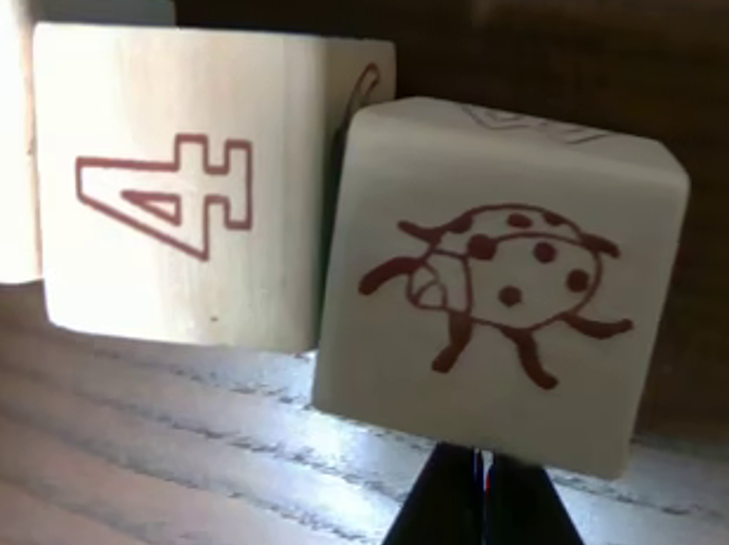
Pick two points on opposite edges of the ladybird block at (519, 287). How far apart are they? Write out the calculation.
Physical size ≈ 3.0 cm
Edge pixels: (331, 250), (660, 316)
Size in the image = √((660 - 331)² + (316 - 250)²) = 336 px
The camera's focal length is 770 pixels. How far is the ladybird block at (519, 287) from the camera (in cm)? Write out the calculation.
Depth = focal length × physical size / size in the image = 770 × 3.0 / 336 = 6.9 cm
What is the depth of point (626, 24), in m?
0.09
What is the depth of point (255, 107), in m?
0.07
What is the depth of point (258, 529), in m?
0.11
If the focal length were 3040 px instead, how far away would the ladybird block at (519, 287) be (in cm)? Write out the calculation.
Depth = focal length × physical size / size in the image = 3040 × 3.0 / 336 = 27.1 cm
